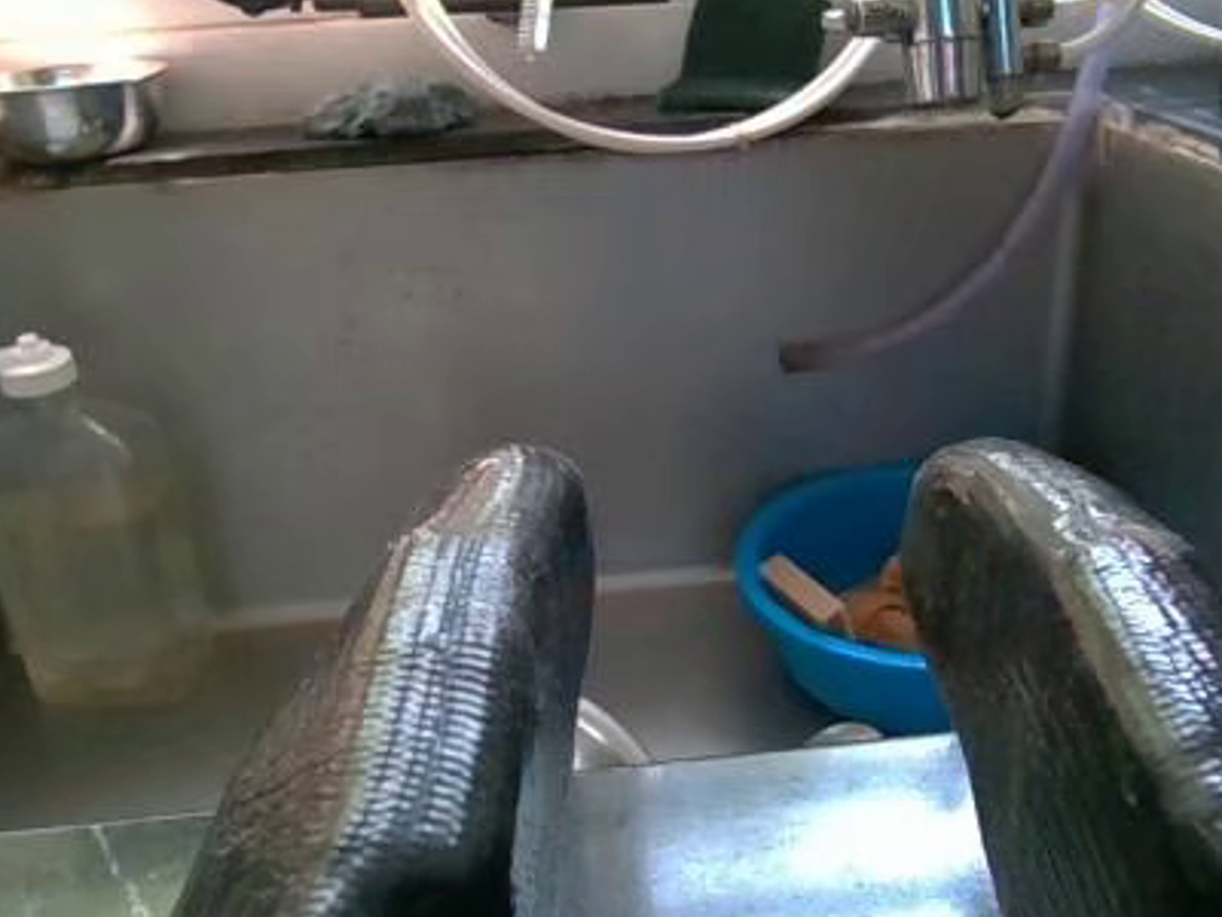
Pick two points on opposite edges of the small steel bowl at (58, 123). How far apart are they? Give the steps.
True span ≈ 4.0 cm
Edges: (55, 69), (61, 163)
Apparent span = sqrt((61 - 55)^2 + (163 - 69)^2) = 94 px
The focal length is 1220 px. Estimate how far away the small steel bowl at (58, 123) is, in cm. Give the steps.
Depth = focal length * true span / apparent span = 1220 * 4.0 / 94 = 51.9 cm
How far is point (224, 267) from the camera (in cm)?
53.7
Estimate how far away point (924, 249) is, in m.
0.569
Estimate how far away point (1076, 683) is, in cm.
6.9
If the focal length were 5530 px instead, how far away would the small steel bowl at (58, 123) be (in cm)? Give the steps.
Depth = focal length * true span / apparent span = 5530 * 4.0 / 94 = 235.3 cm
